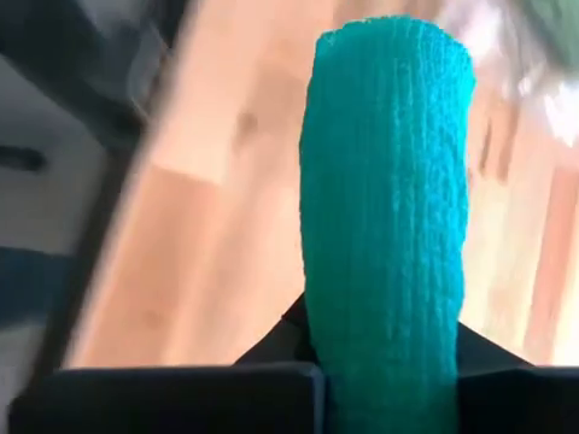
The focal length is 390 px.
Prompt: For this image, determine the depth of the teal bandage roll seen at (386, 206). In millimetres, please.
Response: approximately 60 mm

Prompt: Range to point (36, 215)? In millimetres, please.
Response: approximately 249 mm

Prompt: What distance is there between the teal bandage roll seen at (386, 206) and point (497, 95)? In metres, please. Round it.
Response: approximately 0.32 m

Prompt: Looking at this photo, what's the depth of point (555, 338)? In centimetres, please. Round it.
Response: approximately 30 cm

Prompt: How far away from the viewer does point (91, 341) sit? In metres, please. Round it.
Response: approximately 0.25 m

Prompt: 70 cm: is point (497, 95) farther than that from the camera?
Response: no

